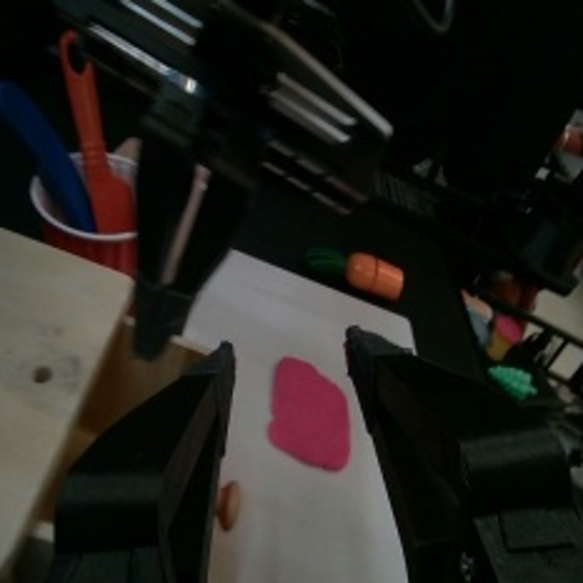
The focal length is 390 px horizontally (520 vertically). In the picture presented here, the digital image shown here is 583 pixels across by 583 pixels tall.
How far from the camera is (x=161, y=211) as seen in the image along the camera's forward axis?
0.139 m

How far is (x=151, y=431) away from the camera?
0.085 meters

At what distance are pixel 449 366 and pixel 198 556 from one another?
18.29 inches

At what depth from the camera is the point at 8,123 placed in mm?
246

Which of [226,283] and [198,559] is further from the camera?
[226,283]

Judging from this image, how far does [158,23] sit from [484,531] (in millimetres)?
141

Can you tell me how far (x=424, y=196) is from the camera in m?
0.894

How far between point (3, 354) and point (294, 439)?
228 millimetres

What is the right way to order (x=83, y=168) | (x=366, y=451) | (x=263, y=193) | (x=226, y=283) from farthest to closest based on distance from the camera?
(x=263, y=193) > (x=226, y=283) > (x=366, y=451) > (x=83, y=168)

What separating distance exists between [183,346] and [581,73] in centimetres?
101.0

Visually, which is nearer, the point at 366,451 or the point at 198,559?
the point at 198,559

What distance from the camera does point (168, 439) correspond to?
0.083 metres

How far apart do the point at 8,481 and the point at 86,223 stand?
0.179 meters

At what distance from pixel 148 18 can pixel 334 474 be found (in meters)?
0.300

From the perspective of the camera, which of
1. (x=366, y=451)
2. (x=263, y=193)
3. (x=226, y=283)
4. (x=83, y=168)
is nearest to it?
(x=83, y=168)

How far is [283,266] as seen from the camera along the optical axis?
1.671ft

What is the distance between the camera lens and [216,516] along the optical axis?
9.47 inches

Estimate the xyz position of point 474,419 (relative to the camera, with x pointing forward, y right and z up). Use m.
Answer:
(0.082, 0.038, -0.020)

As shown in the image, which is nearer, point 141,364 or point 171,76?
point 171,76

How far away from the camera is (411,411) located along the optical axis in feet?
0.314

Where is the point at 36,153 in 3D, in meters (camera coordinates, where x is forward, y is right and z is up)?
(0.265, -0.177, 0.072)

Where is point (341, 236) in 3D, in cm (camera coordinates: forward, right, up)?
(60.8, 7.7, 6.4)

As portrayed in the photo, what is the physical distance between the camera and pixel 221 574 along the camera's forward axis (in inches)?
10.47
